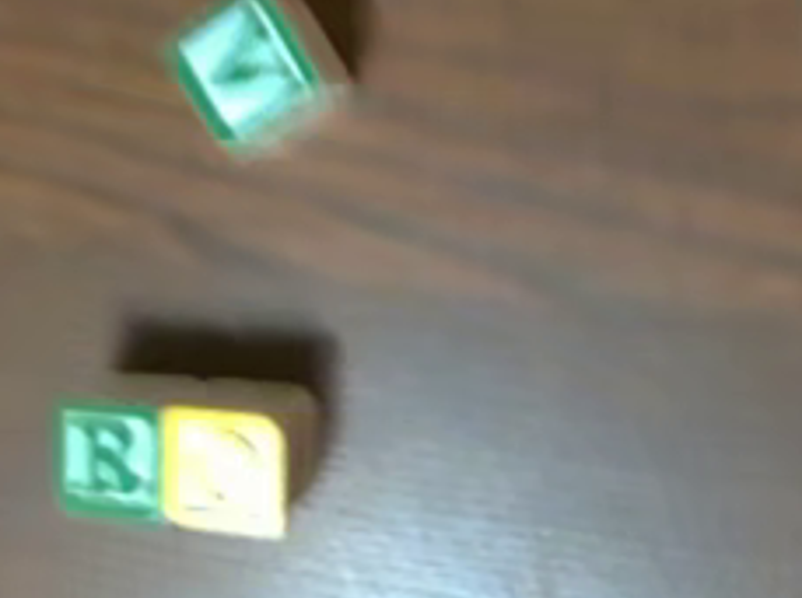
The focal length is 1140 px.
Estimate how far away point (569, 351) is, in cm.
28.6
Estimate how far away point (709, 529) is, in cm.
28.3
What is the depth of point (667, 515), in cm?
28.5
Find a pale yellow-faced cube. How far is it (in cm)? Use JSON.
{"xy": [229, 459], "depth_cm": 27.8}
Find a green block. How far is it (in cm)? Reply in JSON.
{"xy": [110, 435], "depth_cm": 28.5}
